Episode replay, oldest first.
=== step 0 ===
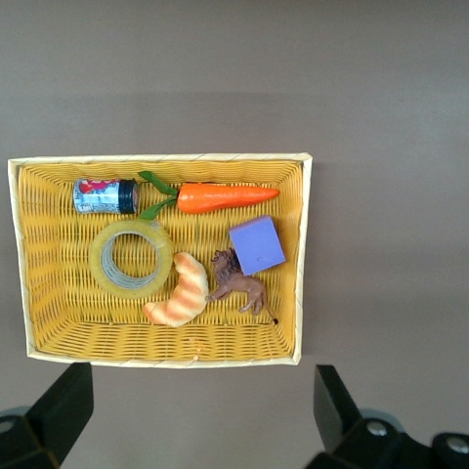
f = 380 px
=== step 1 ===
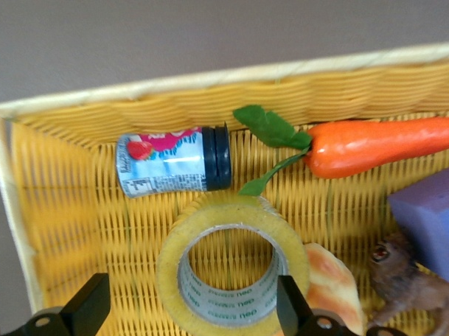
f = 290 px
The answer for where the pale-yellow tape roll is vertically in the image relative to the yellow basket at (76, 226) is down.
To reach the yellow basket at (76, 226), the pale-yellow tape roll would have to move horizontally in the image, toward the left.
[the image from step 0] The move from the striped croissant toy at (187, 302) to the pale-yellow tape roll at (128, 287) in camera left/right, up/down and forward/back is 8.0 centimetres to the left, 2.2 centimetres up and 1.3 centimetres back.
